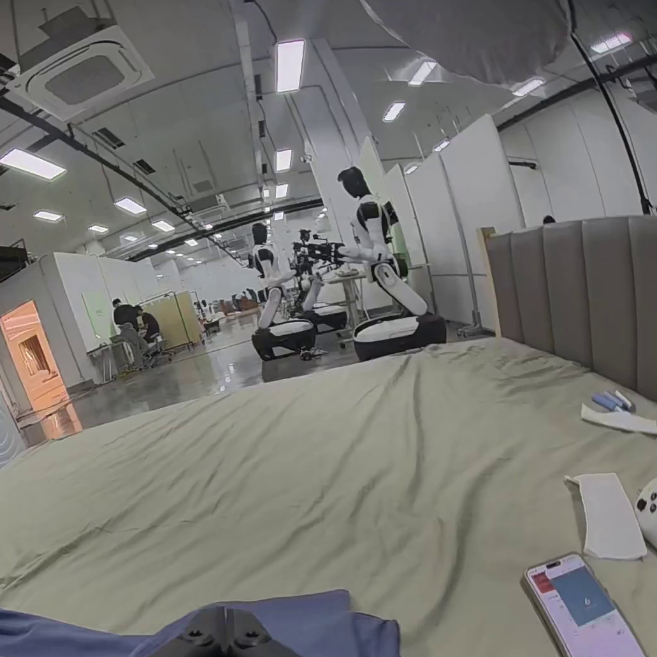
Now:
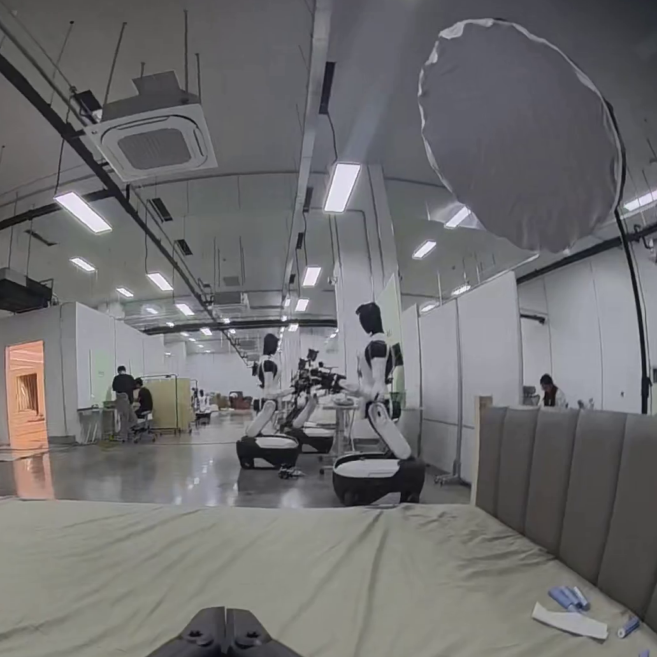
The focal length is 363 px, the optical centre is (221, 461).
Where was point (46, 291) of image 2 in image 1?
[20, 252]
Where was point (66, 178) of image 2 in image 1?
[4, 138]
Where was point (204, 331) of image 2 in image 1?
[190, 243]
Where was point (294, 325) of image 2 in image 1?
[279, 214]
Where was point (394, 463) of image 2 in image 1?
[412, 320]
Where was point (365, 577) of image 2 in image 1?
[408, 409]
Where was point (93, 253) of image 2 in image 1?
[55, 201]
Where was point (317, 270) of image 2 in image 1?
[288, 153]
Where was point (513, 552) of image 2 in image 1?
[549, 369]
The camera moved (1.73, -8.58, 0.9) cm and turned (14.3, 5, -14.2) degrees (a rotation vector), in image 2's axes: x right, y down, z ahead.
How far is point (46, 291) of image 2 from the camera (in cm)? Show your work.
In image 1: (20, 252)
Lens distortion: too large to triangulate
Depth ~ 684.1 cm
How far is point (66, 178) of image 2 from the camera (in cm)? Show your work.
In image 1: (4, 138)
Lens distortion: too large to triangulate
Depth ~ 474.3 cm
